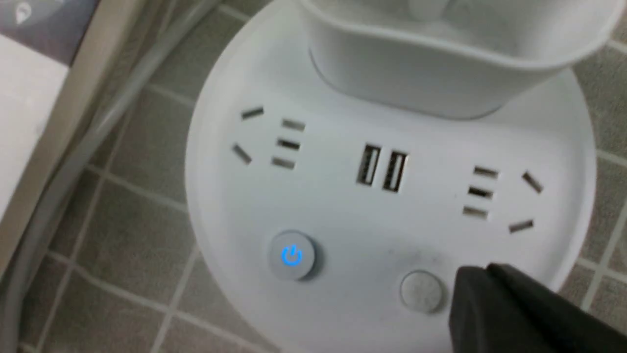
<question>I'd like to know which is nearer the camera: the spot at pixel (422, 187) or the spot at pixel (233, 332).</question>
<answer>It looks like the spot at pixel (422, 187) is nearer.</answer>
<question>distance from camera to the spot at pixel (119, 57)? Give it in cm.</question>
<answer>Depth: 16.4cm.</answer>
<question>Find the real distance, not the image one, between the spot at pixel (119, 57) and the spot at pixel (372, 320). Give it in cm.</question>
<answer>About 13.0cm.</answer>
